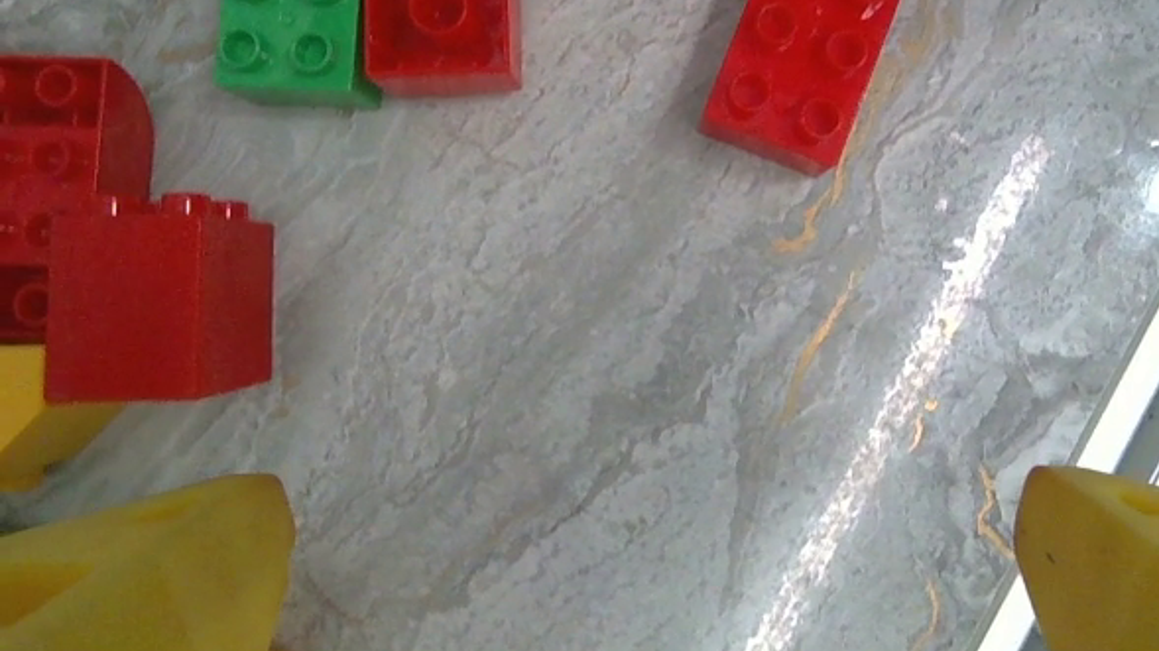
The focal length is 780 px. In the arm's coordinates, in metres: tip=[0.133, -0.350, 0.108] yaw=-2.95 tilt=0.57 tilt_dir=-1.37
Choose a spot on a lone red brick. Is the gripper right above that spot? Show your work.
Lone red brick: at (817, 16)
Going straight down, the gripper lands at: (652, 420)
Gap right in the image ≈ 0.038 m
Gap up in the image ≈ 0.090 m
Image right, in the arm's axes = (cos(yaw), sin(yaw)) = (cos(-2.95), sin(-2.95)) = (-0.982, -0.190)
Image up, in the arm's axes = (-sin(yaw), cos(yaw)) = (0.190, -0.982)
Move = gap right · image right + gap up · image up = 0.038 · (-0.982, -0.190) + 0.090 · (0.190, -0.982) = (-0.020, -0.096) m
Target = tip + move = (0.133, -0.350) + (-0.020, -0.096) = (0.113, -0.446) m
Distance to move = √((-0.020)² + (-0.096)²) = 0.098 m
Lined up (within 0.02 m)? 0.098 ≥ 0.02, so no
